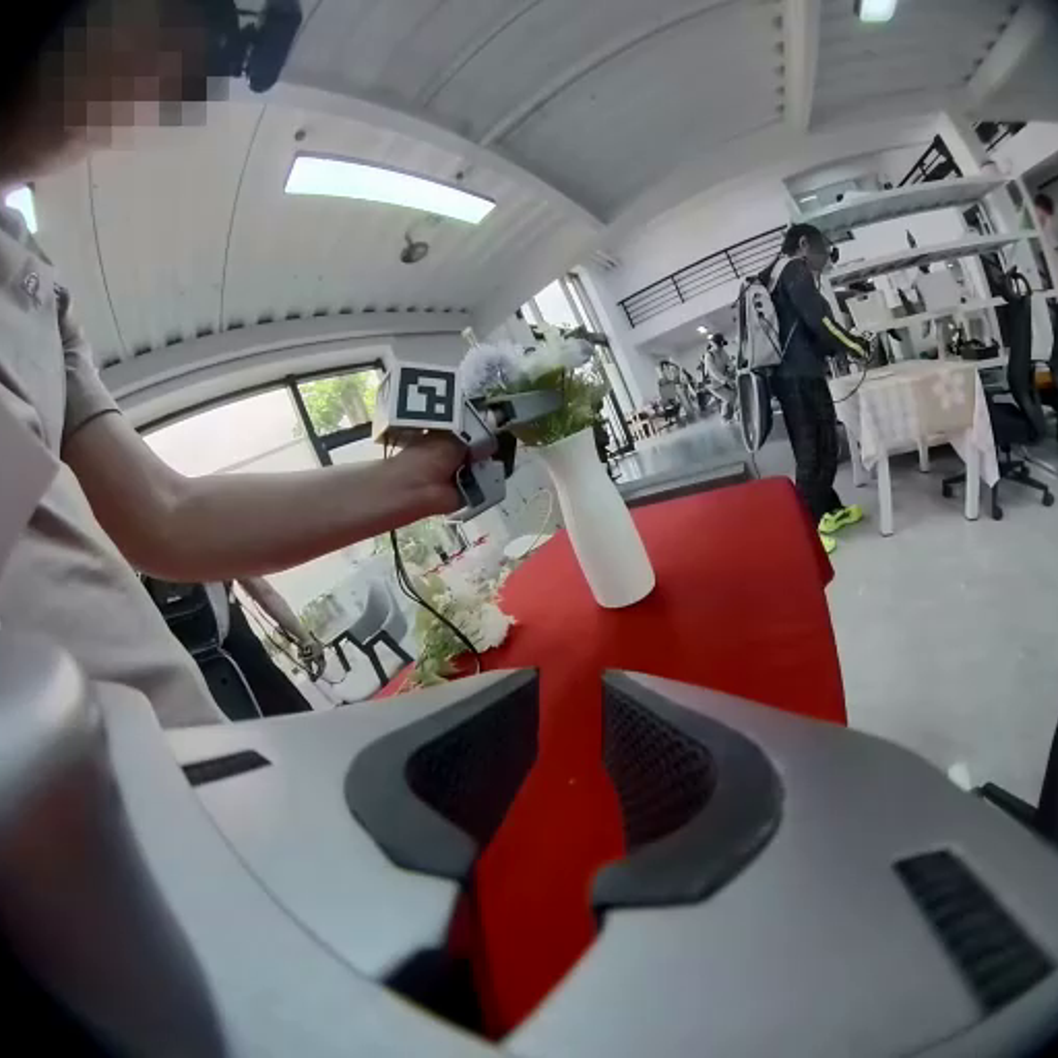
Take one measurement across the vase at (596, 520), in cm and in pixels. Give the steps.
Physical span ~ 7.9 cm
Edge pixels: (568, 532), (625, 508)
Apparent span = sqrt((625 - 568)**2 + (532 - 508)**2) = 62 px
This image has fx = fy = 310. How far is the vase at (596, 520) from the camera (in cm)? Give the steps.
Depth = focal length * physical span / apparent span = 310 * 7.9 / 62 = 39.5 cm
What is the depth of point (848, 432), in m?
1.681
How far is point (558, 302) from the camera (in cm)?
570.4
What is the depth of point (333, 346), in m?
2.142
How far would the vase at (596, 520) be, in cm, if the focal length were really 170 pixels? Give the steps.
Depth = focal length * physical span / apparent span = 170 * 7.9 / 62 = 21.7 cm
